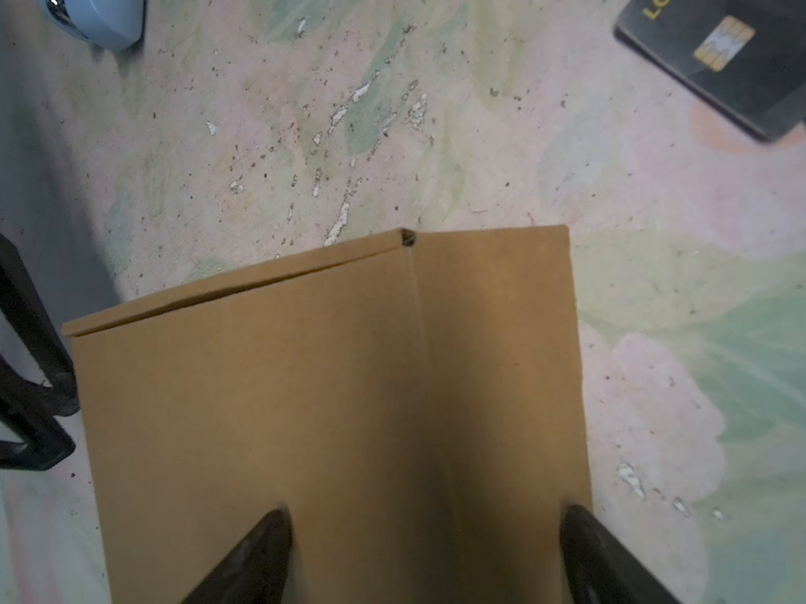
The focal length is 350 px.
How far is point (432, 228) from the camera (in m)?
0.130
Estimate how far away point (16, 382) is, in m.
0.127
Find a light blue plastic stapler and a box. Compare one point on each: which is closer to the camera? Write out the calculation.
Light blue plastic stapler: at (95, 11), depth ≈ 16.4 cm
Box: at (355, 382), depth ≈ 8.0 cm
Compare the depths: 8.0 < 16.4
Answer: box
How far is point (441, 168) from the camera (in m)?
0.127
